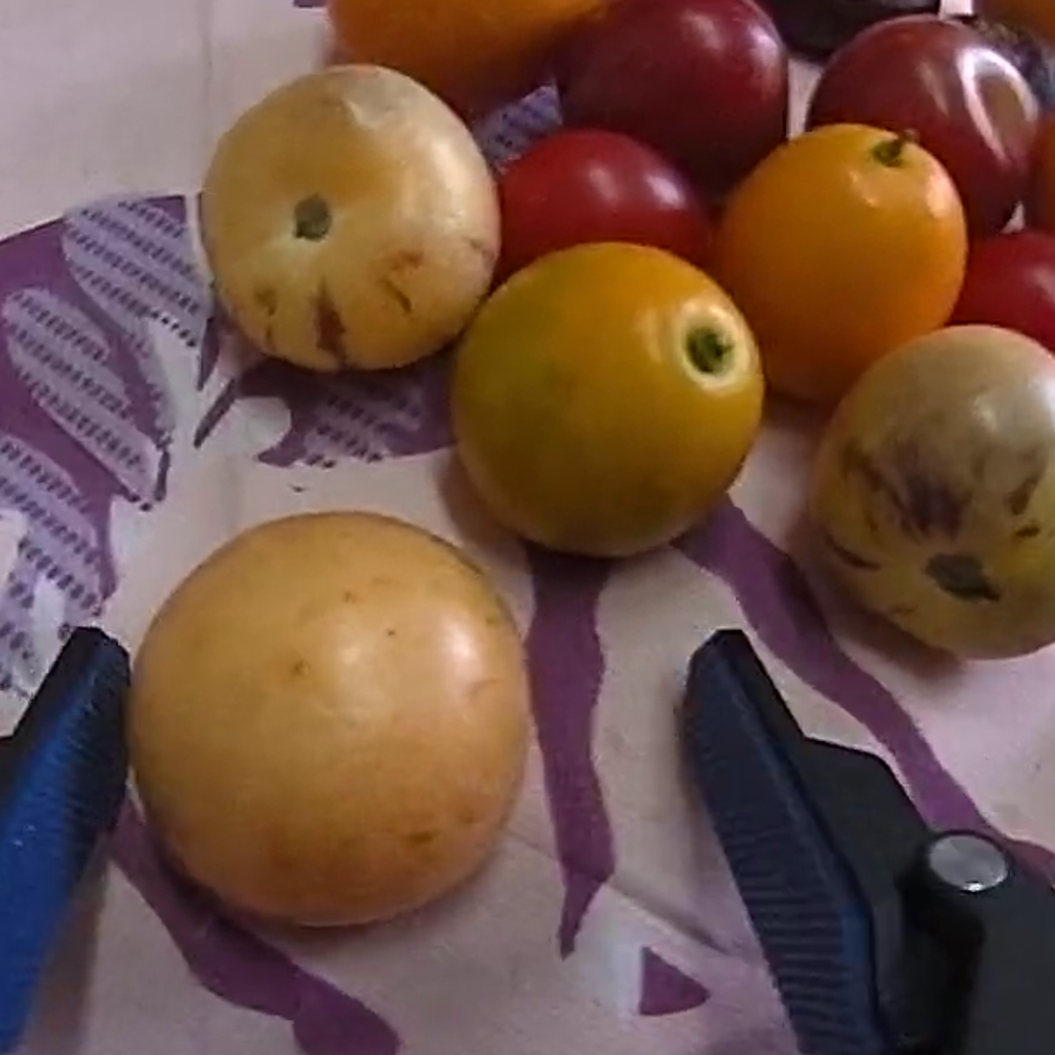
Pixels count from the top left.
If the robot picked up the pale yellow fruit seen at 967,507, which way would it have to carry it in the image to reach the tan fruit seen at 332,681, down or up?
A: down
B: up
A
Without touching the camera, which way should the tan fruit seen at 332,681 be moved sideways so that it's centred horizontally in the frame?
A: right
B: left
A
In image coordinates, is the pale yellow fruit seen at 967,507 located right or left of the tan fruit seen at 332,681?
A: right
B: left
A
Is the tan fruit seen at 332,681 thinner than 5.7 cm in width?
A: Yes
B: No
A
